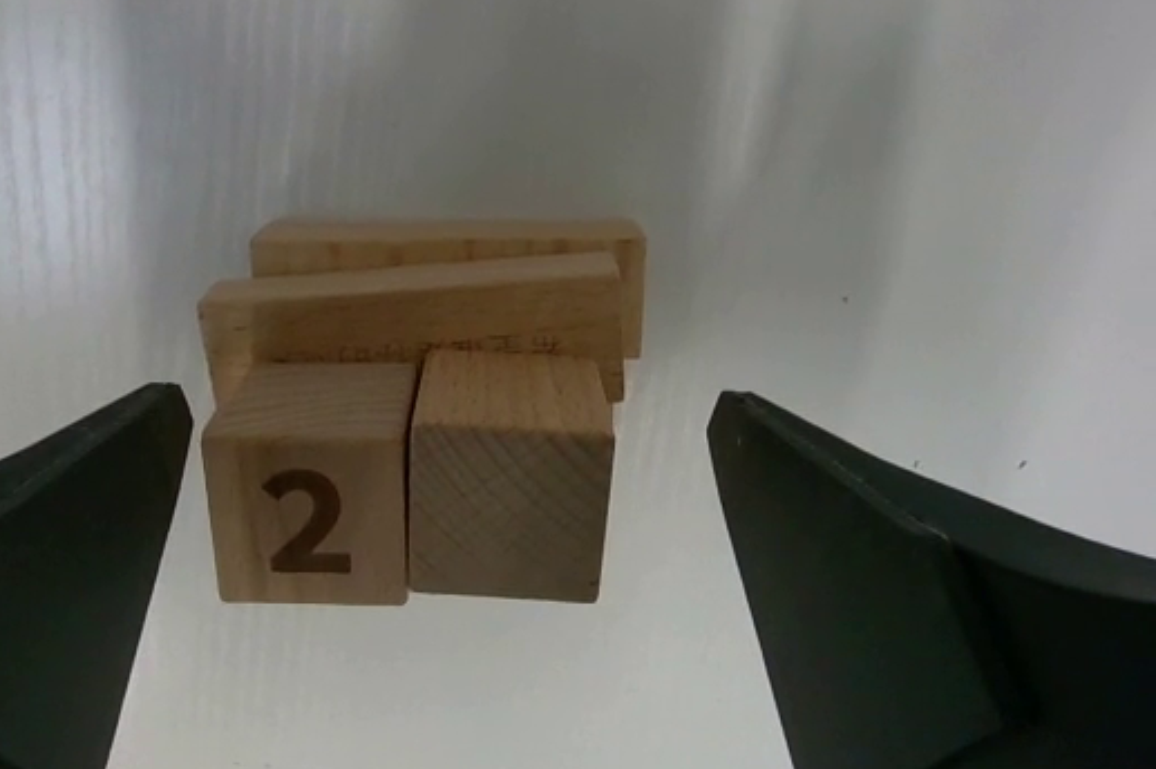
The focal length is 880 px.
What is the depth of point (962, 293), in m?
0.17
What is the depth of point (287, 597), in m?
0.14
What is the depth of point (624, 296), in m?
0.17
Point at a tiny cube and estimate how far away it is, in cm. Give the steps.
Pixel: (302, 448)
Opposite edges: (303, 603), (309, 366)
Apparent size = √((309 - 303)² + (603 - 366)²) = 237 px
True size ≈ 3.8 cm
Distance = focal length · true size / apparent size = 880 · 3.8 / 237 = 14.1 cm
